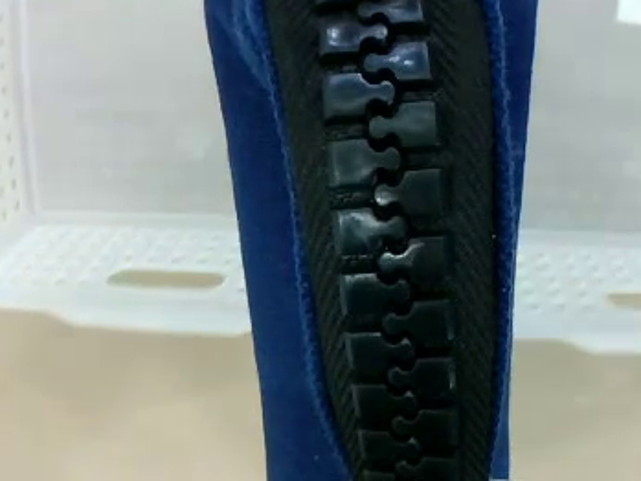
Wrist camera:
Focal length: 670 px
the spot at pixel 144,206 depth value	32.7cm
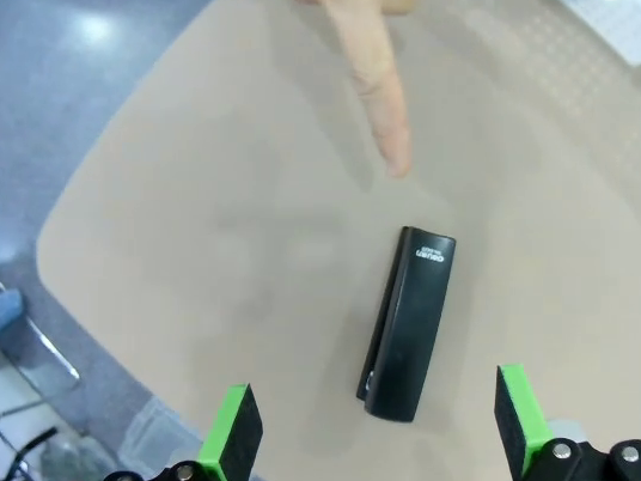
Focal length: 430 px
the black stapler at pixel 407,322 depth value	23.4cm
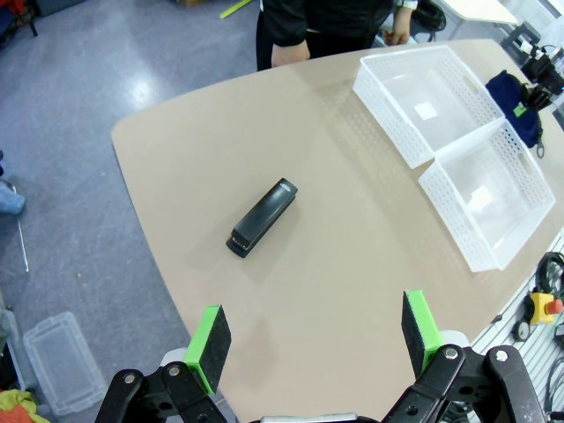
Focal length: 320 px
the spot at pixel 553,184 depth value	63.1cm
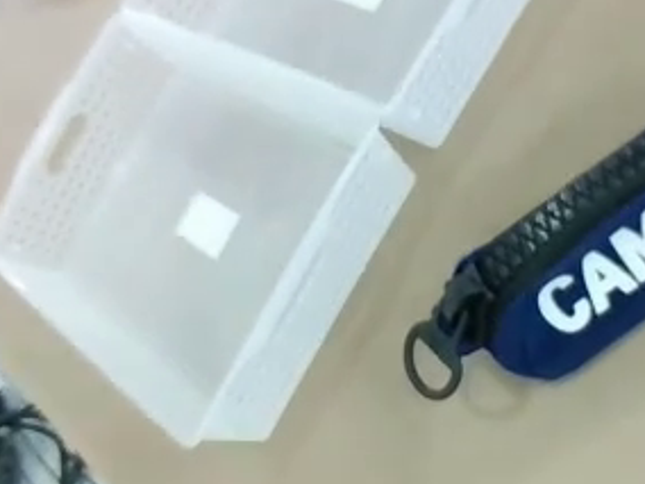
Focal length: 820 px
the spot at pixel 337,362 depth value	50.1cm
